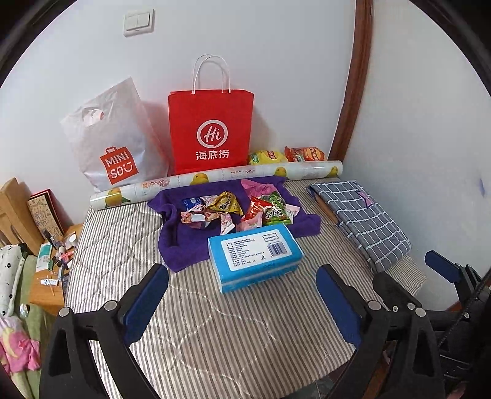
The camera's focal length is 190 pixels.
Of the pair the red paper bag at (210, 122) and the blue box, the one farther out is the red paper bag.
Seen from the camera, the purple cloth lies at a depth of 335mm.
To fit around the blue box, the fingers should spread 97mm.
